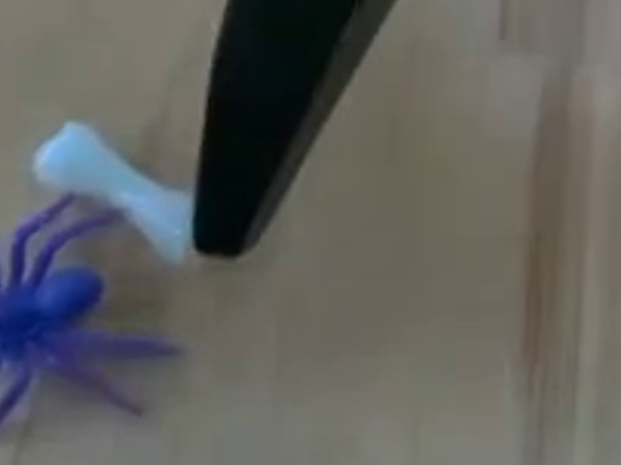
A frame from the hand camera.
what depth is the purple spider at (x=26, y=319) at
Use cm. 11.7
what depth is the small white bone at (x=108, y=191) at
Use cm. 12.5
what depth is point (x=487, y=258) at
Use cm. 12.5
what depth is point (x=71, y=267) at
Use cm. 12.1
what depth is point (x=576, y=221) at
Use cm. 12.8
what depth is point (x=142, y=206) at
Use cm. 12.4
